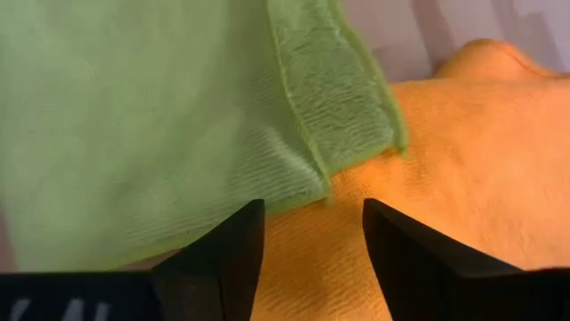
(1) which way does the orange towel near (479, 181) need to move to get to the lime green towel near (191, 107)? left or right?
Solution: left
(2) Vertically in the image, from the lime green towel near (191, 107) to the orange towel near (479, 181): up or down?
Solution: down
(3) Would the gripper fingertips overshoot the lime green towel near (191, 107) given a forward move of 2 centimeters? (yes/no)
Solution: no
